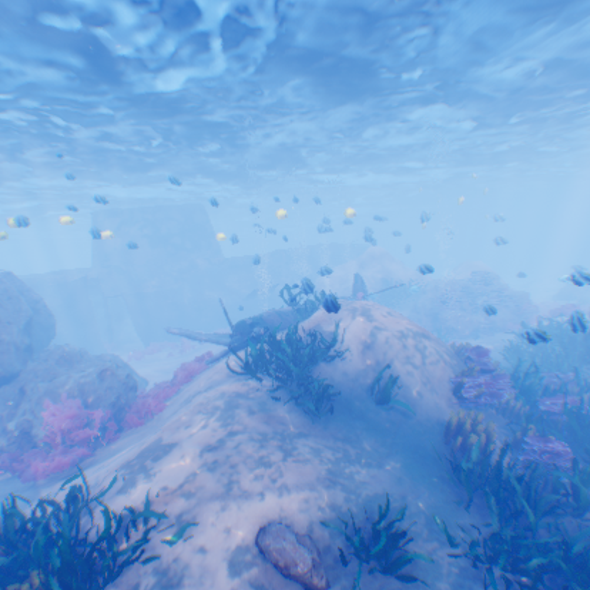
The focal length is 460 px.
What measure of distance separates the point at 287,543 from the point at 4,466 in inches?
394

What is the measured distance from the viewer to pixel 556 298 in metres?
40.1

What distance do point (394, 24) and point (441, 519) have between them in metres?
14.7

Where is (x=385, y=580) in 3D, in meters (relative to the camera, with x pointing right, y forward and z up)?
(1.36, 7.07, -4.31)

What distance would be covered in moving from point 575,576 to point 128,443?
9.47m

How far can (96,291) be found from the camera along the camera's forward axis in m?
35.2

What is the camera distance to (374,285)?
111 ft

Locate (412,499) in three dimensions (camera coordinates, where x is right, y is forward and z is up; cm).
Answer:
(217, 865, -378)

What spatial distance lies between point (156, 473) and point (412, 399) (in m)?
6.34

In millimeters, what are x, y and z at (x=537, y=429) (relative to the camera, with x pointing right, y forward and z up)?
(6107, 11799, -3374)

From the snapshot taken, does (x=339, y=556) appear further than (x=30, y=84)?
No

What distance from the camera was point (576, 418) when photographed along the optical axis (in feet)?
37.1

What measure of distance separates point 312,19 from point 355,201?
47.8m

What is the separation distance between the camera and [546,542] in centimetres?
765

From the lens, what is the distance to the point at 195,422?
9.94 meters

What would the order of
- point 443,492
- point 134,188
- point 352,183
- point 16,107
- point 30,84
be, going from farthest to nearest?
1. point 352,183
2. point 134,188
3. point 16,107
4. point 30,84
5. point 443,492

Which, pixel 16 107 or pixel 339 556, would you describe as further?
pixel 16 107

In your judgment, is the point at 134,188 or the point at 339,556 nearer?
the point at 339,556

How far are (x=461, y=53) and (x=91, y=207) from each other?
39709 millimetres

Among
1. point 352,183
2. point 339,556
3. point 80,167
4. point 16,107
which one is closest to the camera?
point 339,556

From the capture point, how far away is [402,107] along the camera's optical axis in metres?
23.7

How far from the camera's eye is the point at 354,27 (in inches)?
589

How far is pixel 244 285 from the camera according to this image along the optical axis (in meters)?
37.5
